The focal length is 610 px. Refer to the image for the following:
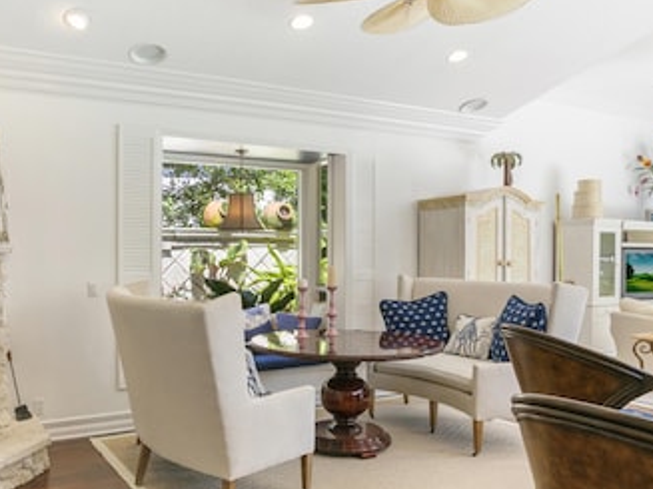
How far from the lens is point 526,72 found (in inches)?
205

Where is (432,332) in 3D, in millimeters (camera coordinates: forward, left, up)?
(4610, -773, -667)

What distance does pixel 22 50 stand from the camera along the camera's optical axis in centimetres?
369

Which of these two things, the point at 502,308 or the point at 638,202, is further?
the point at 638,202

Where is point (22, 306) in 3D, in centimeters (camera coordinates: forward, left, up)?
(379, 200, -41)

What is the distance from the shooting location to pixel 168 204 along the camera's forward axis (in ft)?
18.8

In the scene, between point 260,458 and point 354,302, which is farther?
point 354,302

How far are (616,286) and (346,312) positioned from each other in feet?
10.2

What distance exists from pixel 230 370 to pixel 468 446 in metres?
2.05

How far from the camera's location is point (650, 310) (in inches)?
206

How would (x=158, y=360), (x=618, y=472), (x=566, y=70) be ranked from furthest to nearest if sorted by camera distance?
(x=566, y=70) → (x=158, y=360) → (x=618, y=472)

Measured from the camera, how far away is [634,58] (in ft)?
18.6

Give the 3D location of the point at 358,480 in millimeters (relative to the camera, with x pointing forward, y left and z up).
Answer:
(3303, -166, -1301)

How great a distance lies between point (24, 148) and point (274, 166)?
8.24ft

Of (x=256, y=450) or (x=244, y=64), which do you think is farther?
(x=244, y=64)

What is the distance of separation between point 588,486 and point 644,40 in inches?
204

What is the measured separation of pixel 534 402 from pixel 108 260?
3562 millimetres

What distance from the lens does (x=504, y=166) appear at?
6.08 meters

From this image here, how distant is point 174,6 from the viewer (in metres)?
3.65

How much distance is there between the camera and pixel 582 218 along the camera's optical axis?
6566mm

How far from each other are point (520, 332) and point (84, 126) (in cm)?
329

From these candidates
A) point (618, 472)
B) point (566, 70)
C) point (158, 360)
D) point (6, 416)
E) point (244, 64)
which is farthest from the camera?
point (566, 70)

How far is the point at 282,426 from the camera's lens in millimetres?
2867
